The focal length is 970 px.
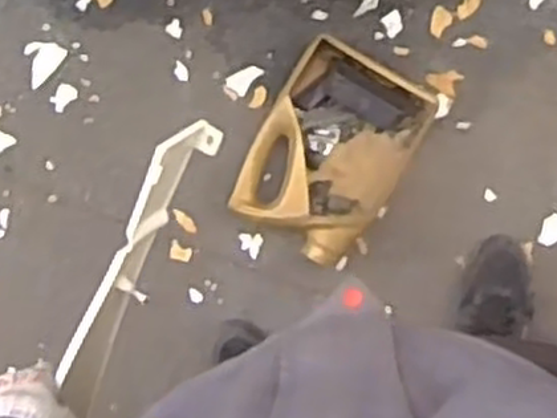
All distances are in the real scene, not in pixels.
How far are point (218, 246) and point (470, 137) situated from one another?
1.336 ft

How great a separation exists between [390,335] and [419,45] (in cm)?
93.2

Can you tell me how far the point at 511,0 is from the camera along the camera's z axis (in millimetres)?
1441

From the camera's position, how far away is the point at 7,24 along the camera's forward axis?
4.871ft

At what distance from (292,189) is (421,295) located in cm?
24.9

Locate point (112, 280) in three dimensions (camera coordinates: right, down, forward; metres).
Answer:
(-0.130, 0.055, 0.751)

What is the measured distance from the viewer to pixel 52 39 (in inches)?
58.31

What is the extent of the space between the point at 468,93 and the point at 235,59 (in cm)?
35.2

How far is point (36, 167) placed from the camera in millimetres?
1482

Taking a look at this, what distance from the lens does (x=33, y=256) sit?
4.877 ft

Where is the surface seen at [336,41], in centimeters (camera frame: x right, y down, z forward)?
(8.3, -24.2, 139.5)

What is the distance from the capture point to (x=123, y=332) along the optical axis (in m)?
1.460

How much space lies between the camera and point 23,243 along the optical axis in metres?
1.489

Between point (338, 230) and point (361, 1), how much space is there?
34.5cm

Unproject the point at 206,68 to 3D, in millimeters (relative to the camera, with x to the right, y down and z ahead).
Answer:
(-111, -215, 1467)

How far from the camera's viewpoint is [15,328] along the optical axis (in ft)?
4.880

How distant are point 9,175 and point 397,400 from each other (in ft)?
3.701

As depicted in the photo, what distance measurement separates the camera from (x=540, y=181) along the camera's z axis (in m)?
1.429
